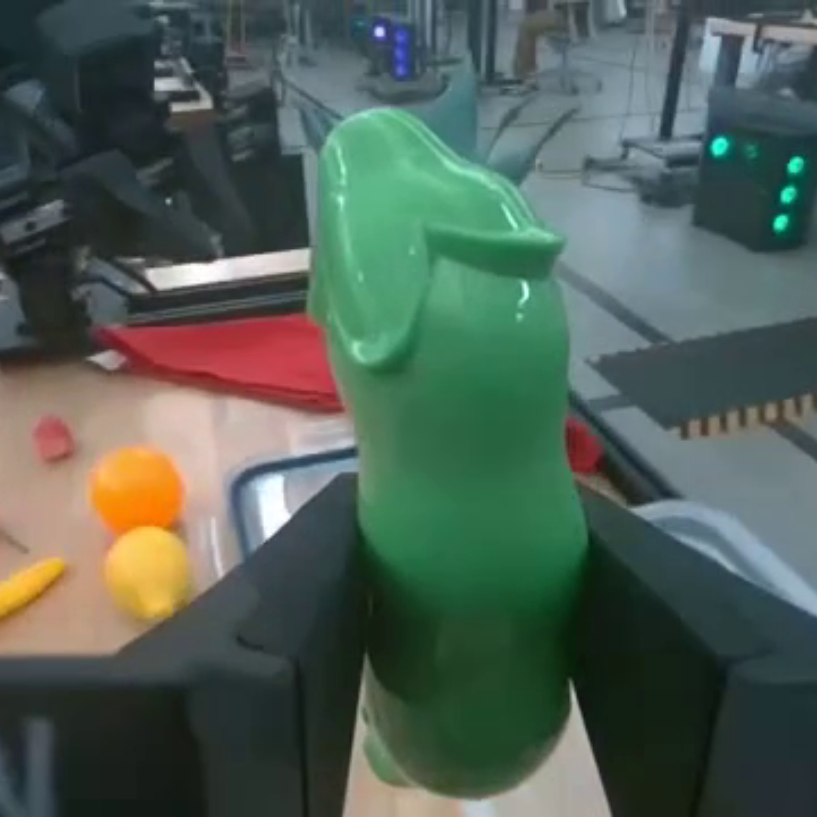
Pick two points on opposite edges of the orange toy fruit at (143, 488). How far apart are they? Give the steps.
Real size ~ 5.1 cm
Edges: (91, 495), (181, 483)
Apparent size = sqrt((181 - 91)**2 + (495 - 483)**2) = 91 px
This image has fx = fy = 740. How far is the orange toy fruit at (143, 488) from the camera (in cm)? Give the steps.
Distance from the camera = focal length * real size / apparent size = 740 * 5.1 / 91 = 41.5 cm
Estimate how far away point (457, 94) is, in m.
0.544
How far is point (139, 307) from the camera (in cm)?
69.4
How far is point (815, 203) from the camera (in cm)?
307.7
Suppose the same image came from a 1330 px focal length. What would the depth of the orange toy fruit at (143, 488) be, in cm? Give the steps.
Distance from the camera = focal length * real size / apparent size = 1330 * 5.1 / 91 = 74.5 cm
